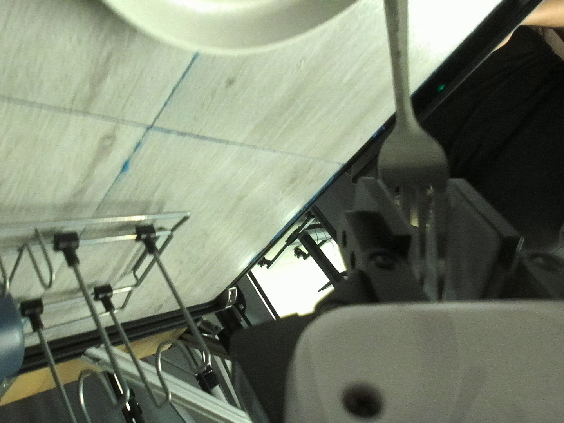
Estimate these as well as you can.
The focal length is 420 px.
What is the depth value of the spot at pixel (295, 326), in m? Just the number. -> 0.107
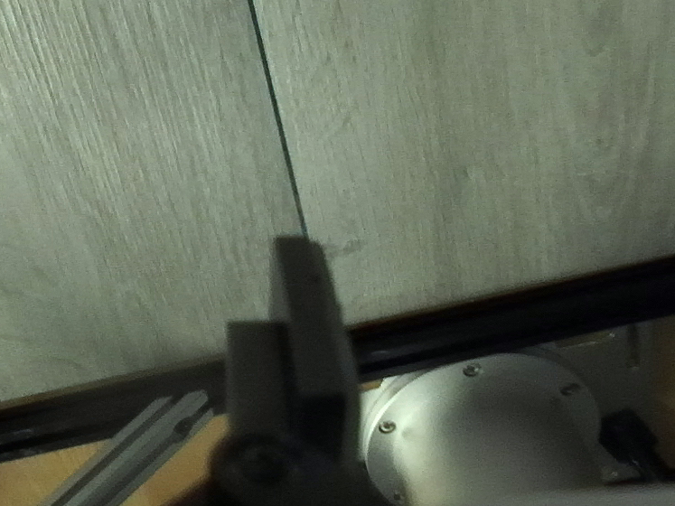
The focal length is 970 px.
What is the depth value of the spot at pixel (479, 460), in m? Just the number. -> 0.468
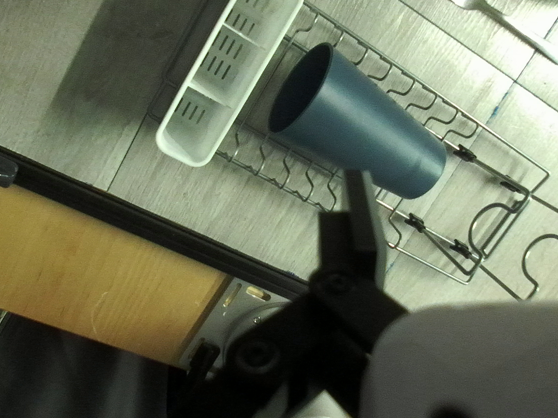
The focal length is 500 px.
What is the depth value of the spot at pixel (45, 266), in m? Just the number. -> 0.508
